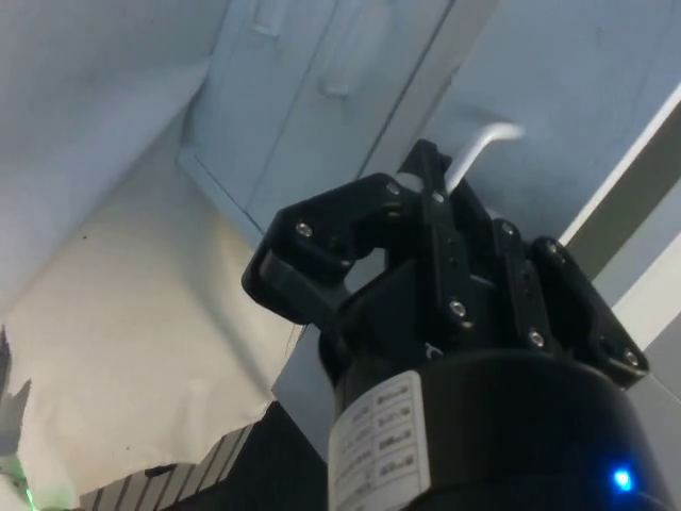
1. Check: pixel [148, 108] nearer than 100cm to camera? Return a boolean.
true
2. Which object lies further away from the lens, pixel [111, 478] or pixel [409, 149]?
pixel [111, 478]
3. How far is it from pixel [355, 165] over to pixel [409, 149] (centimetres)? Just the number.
4.6
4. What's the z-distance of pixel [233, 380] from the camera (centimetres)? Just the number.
88.8
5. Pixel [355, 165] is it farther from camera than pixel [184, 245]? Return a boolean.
false
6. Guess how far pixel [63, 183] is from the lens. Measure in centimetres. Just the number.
47.7
